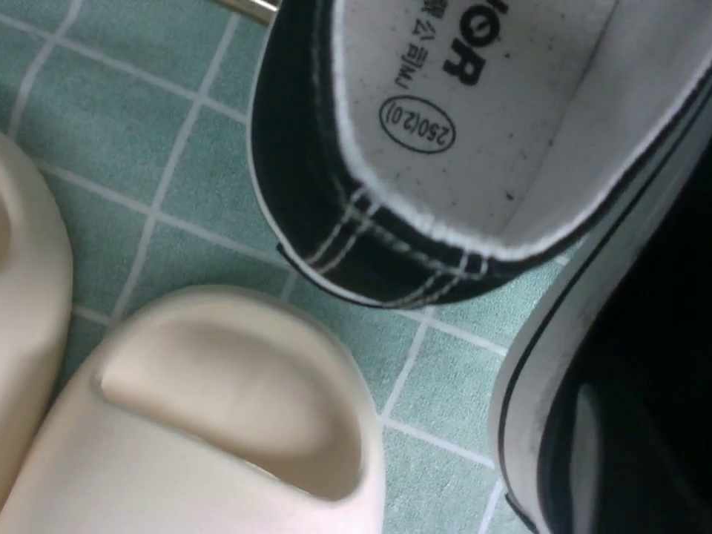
[request] Work out how far the spot at (113, 152) is from the camera's viewpoint. Use mm.
[reply] 215
[request] Tell me the distance from the viewpoint to the cream slippers at (210, 415). Use mm.
[reply] 209
[request] Which is farther from the spot the photo was taken from, the spot at (383, 502) or the spot at (17, 265)?
[reply] spot at (383, 502)
[request] Can you tell how far the spot at (76, 264) is from the camera? Use mm.
[reply] 216
